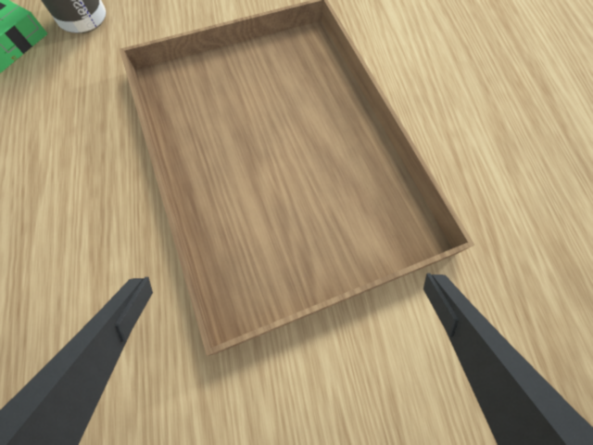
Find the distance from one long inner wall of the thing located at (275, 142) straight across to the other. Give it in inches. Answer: Approx. 8.4 inches
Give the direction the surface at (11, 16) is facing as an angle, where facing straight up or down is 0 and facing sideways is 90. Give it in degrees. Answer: Approx. 0°
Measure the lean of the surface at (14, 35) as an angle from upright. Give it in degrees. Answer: Approx. 0°
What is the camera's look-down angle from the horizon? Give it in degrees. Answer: Approx. 70°
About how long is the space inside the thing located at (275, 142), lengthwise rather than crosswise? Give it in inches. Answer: Approx. 11.5 inches
